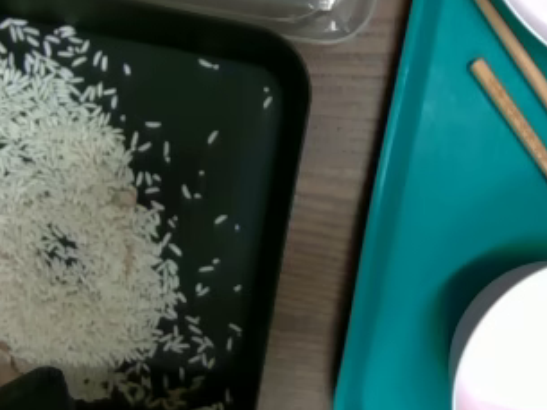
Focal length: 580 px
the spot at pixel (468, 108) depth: 27.0 centimeters.
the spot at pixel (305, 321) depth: 28.4 centimeters.
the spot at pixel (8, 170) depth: 27.4 centimeters.
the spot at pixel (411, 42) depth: 25.7 centimeters.
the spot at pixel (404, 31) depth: 26.9 centimeters.
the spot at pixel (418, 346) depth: 28.2 centimeters.
